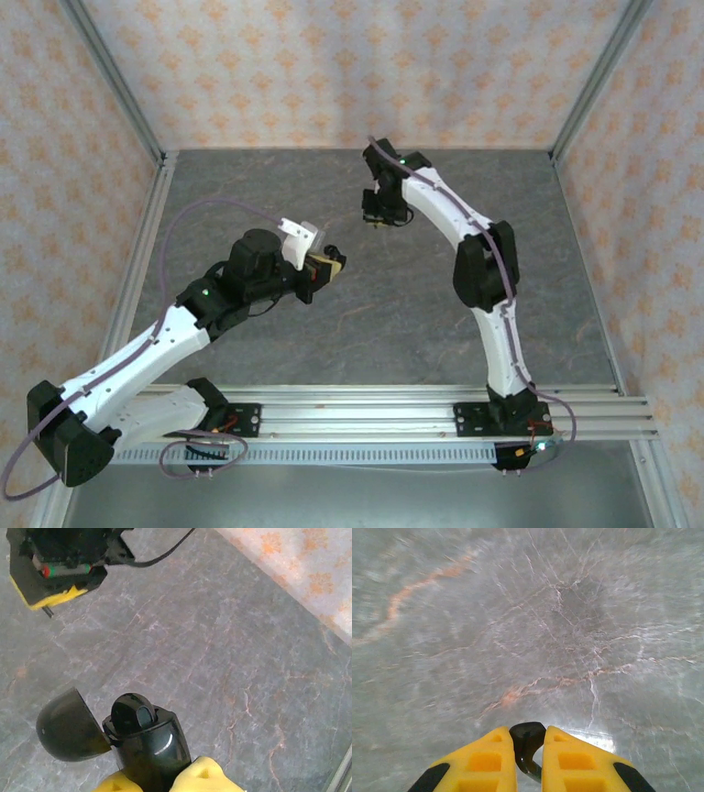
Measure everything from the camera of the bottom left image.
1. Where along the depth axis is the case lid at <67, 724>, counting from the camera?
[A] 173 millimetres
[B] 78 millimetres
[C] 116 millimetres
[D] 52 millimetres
[B]
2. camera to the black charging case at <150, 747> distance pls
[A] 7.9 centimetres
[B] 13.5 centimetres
[A]
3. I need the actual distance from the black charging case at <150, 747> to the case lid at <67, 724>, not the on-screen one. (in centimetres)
2.4 centimetres.
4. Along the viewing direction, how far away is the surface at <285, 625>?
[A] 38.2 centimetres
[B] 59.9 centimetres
[B]
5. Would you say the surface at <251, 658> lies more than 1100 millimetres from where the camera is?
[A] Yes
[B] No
[B]
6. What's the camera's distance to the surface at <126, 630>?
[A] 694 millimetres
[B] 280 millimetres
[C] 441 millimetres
[C]
